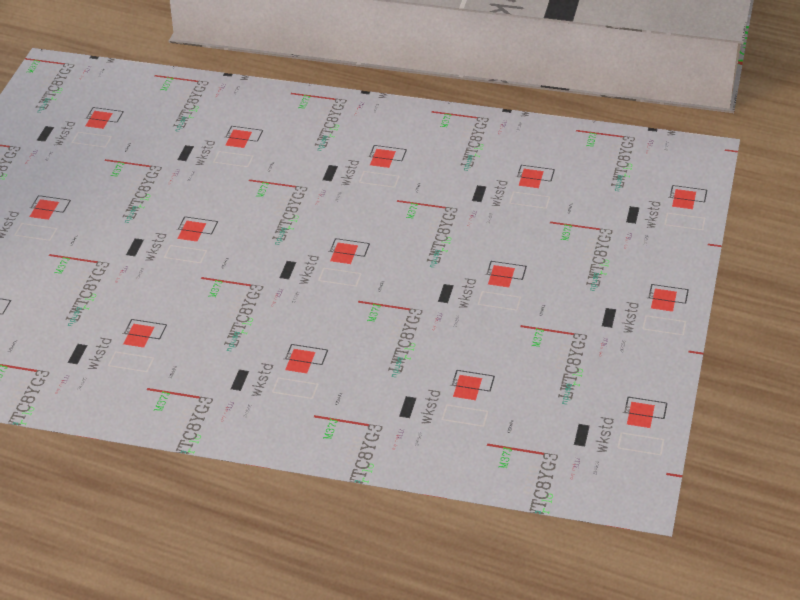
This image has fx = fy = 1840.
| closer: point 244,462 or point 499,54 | Point 244,462. |
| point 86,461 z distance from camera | 0.599 m. |
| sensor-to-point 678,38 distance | 0.721 m. |
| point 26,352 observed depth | 0.638 m. |
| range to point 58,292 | 0.661 m. |
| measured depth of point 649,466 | 0.593 m. |
